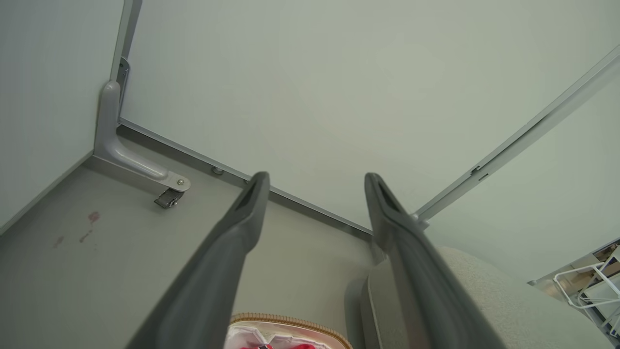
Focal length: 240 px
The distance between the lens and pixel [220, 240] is 7.2 cm.
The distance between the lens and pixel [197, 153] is 66.6 cm.
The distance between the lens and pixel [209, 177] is 73.3 cm.
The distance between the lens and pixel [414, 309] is 5.7 cm.
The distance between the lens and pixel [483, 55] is 54.1 cm.
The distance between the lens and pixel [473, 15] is 48.8 cm.
